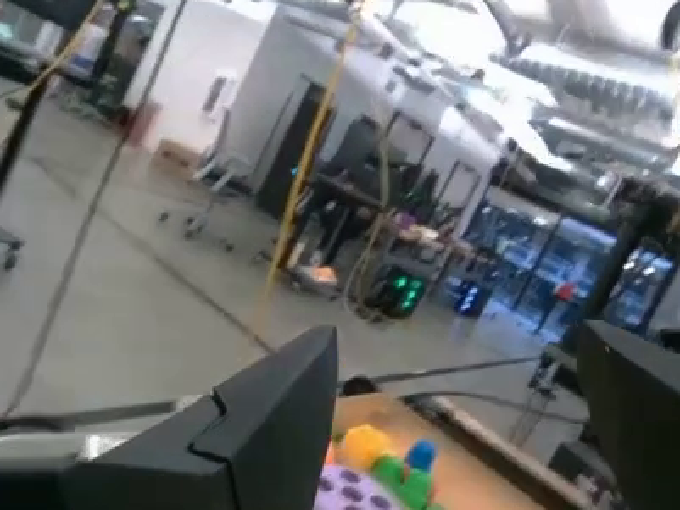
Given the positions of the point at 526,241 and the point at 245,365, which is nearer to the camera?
the point at 245,365

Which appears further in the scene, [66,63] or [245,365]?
[245,365]

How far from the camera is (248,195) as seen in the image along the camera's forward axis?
17.035 ft

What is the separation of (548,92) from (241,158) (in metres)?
2.794

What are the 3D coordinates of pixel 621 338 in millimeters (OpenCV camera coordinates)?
(48, 14, 90)

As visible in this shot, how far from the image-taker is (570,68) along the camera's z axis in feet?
13.456

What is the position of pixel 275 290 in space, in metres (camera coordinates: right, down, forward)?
(-0.453, 0.257, 4.087)

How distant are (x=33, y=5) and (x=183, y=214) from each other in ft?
9.074

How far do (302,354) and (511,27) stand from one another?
465.8 cm

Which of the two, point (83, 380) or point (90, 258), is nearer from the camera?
point (83, 380)

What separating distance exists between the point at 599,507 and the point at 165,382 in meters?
1.880

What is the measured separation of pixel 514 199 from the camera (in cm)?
488.3

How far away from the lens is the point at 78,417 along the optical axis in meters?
1.859

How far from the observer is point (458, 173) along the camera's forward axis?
497.9cm

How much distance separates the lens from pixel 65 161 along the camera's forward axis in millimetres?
4626

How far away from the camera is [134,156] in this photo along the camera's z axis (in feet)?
19.175

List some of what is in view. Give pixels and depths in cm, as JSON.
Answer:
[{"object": "purple die", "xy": [351, 507], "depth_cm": 38.9}]

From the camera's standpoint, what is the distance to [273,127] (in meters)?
5.276
